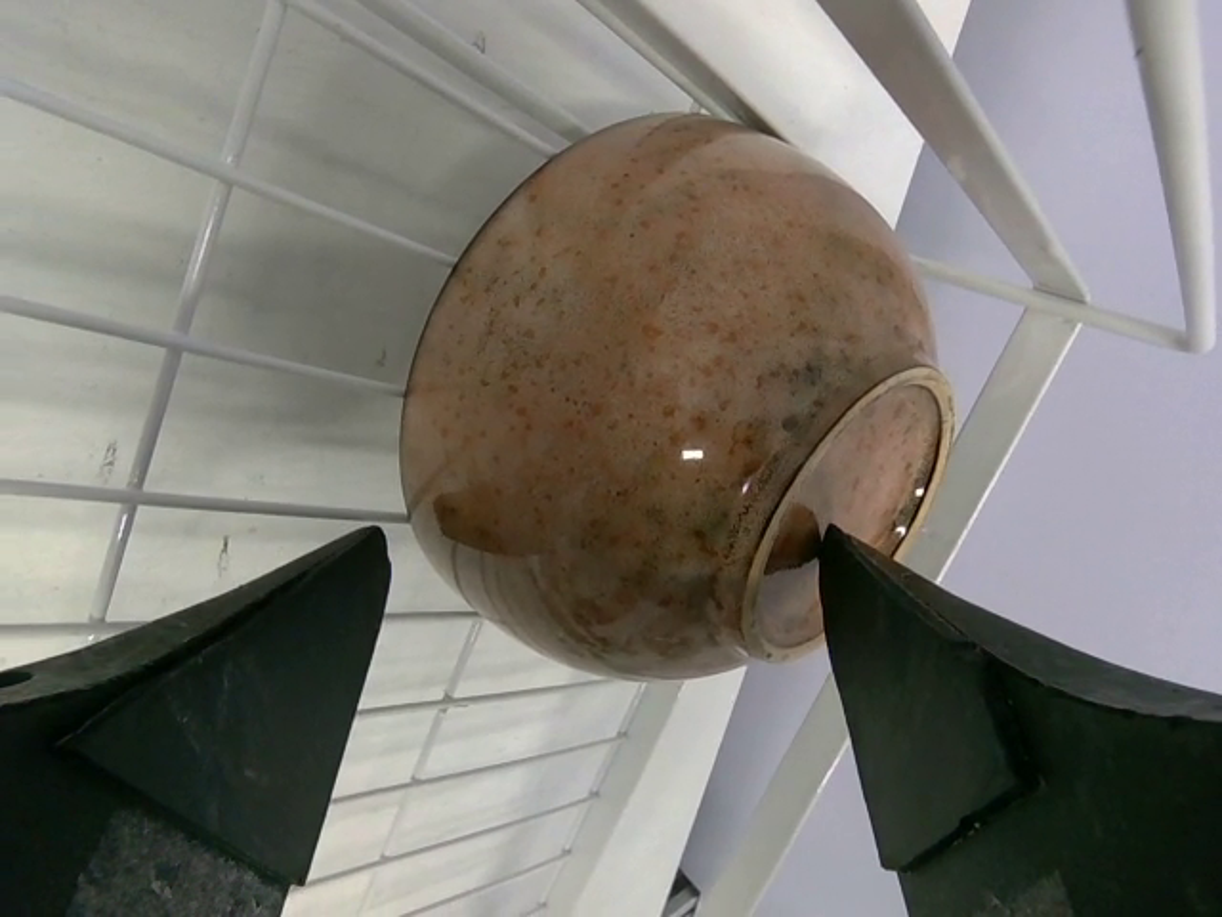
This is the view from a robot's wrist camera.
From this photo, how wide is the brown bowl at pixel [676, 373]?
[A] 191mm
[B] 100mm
B
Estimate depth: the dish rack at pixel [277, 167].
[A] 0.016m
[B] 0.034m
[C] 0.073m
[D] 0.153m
D
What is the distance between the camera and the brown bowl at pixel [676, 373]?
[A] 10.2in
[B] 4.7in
B
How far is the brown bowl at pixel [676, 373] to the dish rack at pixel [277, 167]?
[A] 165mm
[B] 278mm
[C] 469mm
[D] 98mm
D
